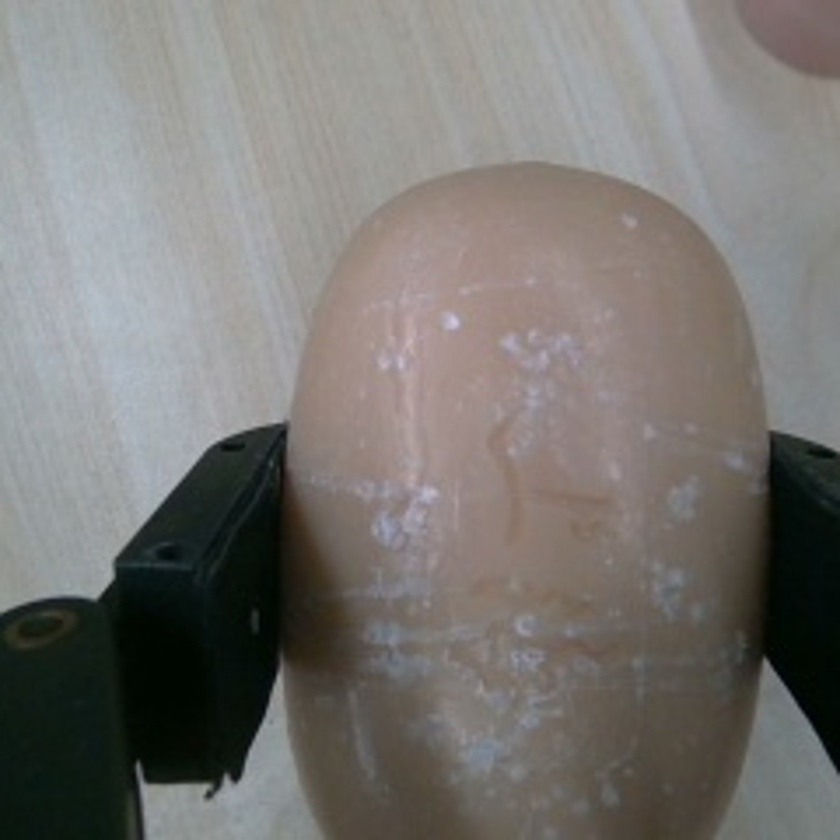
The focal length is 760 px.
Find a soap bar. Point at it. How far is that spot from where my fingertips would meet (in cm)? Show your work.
Where the fingertips would meet: at (500, 463), depth ≈ 11.2 cm
Soap bar: at (526, 491), depth ≈ 6.8 cm
Forward = object depth - fingertip depth = 6.8 - 11.2 = -4.4 cm
Right of the fingertips ≈ -0.1 cm
Down from the fingertips ≈ 0.0 cm
Straight-line distance = √(forward² + right² + down²) = √((-4.4)² + (-0.1)² + 0.0²) = 4.4 cm
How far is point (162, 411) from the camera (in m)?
0.14
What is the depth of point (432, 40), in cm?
15.3
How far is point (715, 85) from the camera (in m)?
0.15
